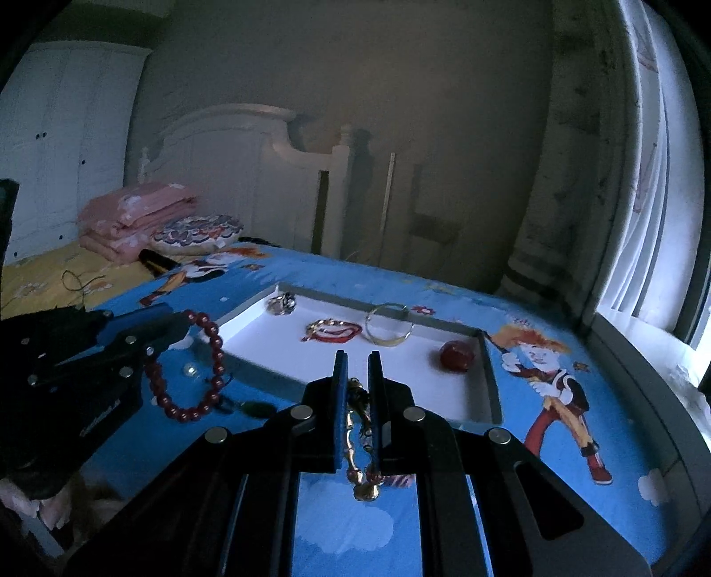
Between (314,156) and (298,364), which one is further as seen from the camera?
(314,156)

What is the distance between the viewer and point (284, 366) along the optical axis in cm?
26.9

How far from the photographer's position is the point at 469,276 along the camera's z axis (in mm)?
1007

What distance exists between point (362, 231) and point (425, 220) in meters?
0.252

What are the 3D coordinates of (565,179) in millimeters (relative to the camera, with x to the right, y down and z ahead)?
(568, -310, 541)

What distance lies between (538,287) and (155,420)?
2.701 ft

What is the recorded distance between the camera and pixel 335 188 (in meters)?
0.997

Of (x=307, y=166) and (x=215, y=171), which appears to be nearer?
(x=307, y=166)

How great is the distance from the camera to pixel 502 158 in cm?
82.4

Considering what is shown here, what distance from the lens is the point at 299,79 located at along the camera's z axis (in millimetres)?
920

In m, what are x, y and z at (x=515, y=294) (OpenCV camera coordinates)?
(0.445, 0.005, 0.685)

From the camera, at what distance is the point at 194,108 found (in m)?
1.086

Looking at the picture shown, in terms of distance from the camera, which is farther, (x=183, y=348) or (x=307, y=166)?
(x=307, y=166)

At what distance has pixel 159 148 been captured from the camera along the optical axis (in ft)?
3.949

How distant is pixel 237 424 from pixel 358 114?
110.4 cm

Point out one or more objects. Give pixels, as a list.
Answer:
- gold bracelet (360, 439)

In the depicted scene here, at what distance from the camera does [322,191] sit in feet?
3.448

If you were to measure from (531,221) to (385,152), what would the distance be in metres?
0.593
